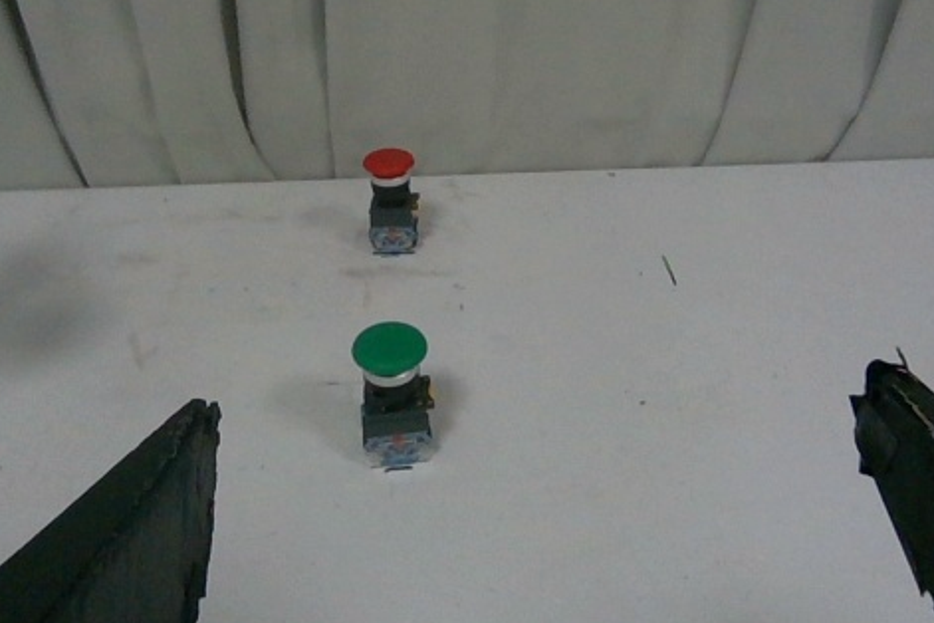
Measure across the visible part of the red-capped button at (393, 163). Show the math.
Actual span ≈ 3.7 cm
Opposite edges: (363, 163), (413, 163)
Span in pixels = 413 - 363 = 50 px
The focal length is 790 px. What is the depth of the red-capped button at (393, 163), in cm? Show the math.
Distance from the camera = focal length × actual span / span in pixels = 790 × 3.7 / 50 = 58.5 cm
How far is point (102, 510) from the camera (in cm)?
7.7
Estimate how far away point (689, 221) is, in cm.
64.4
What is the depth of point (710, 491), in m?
0.411
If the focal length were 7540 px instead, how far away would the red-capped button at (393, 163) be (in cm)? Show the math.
Distance from the camera = focal length × actual span / span in pixels = 7540 × 3.7 / 50 = 558.0 cm
